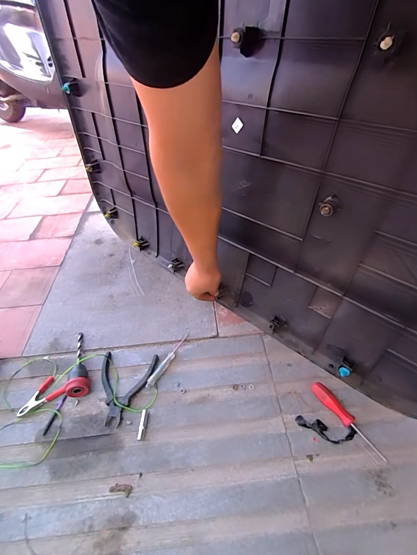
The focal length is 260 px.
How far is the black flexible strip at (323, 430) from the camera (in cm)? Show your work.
Opposite edges: (295, 420), (356, 433)
Physical span across the view ≈ 10.8 cm
Apparent span = √((356 − 295)² + (433 − 420)²) = 62 px
Distance from the camera = focal length × physical span / apparent span = 260 × 10.8 / 62 = 45.3 cm
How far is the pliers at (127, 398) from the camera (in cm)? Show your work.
Opposite edges: (109, 352), (109, 428)
Physical span across the view ≈ 15.3 cm
Apparent span = 428 − 352 = 76 px
Distance from the camera = focal length × physical span / apparent span = 260 × 15.3 / 76 = 52.3 cm
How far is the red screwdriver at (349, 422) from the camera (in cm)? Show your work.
Opposite edges: (312, 385), (387, 461)
Physical span across the view ≈ 18.6 cm
Apparent span = √((387 − 312)² + (461 − 385)²) = 107 px
Distance from the camera = focal length × physical span / apparent span = 260 × 18.6 / 107 = 45.2 cm
